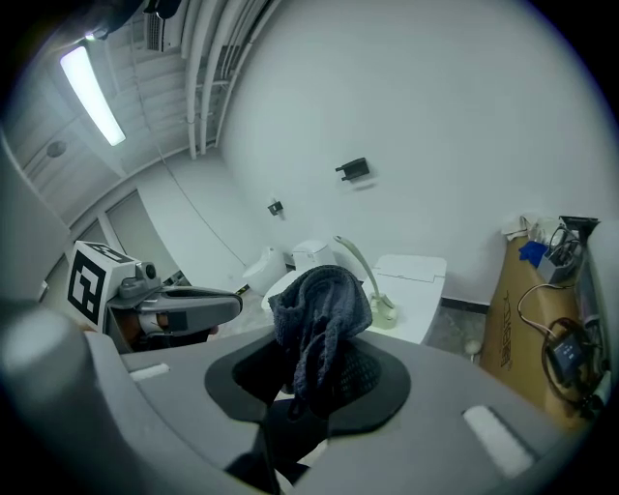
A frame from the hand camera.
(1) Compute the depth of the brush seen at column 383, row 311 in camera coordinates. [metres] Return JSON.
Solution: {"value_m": 0.51}
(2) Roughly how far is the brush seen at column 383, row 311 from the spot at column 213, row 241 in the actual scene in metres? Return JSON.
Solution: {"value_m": 2.62}
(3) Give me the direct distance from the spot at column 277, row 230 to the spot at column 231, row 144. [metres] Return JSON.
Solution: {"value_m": 1.47}
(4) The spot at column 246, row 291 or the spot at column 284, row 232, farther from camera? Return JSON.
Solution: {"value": "spot at column 246, row 291"}
